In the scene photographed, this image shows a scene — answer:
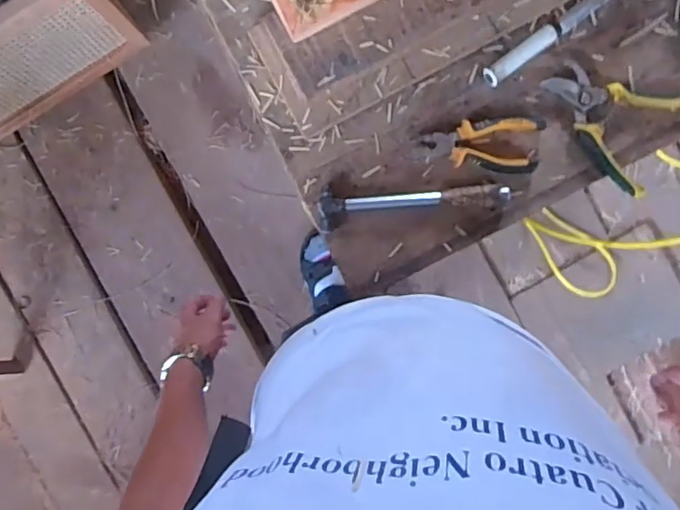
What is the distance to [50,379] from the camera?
1325mm

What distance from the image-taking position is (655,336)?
5.124 ft

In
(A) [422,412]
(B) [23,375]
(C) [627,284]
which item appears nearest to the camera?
(A) [422,412]

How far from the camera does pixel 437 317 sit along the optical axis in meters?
0.482

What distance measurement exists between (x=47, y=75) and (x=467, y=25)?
3.244ft

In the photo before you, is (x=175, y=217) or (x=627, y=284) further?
(x=627, y=284)

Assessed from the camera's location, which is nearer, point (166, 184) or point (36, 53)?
point (36, 53)

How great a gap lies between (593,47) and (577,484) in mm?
626

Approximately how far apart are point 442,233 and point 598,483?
48.1cm

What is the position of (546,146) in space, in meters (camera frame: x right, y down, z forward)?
(0.261, -0.140, 0.748)

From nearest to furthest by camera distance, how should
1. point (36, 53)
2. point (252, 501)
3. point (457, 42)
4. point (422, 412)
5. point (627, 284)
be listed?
point (252, 501) < point (422, 412) < point (457, 42) < point (36, 53) < point (627, 284)

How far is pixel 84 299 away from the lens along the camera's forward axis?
1351 mm

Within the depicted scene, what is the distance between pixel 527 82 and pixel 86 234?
42.47 inches

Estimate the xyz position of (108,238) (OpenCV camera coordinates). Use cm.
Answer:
(-57.2, -4.2, 135.9)

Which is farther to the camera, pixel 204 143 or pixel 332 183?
pixel 204 143

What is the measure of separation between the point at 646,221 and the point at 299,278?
0.917m

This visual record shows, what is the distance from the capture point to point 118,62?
1.361m

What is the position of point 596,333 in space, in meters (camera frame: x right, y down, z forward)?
(0.655, 0.202, 1.531)

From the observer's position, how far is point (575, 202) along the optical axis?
4.961 ft

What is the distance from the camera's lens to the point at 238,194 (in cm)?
141.8

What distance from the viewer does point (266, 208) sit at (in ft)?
4.636

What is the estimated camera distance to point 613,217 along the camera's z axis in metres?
1.528

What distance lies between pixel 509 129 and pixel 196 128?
0.897 m
